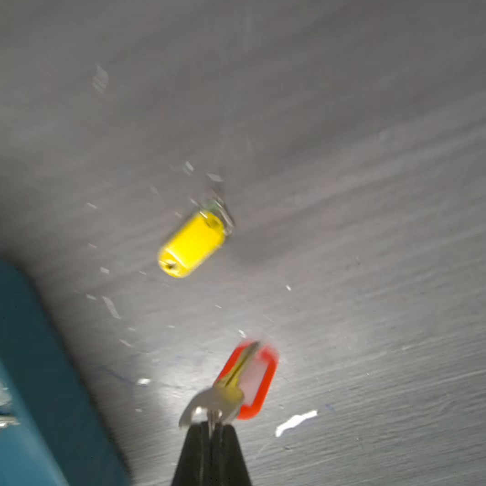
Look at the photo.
- the small yellow-tagged key at x=207, y=226 len: 0.055m
- width across the small yellow-tagged key at x=207, y=226: 0.024m
- the small yellow-tagged key at x=207, y=226 z-depth: 0.190m
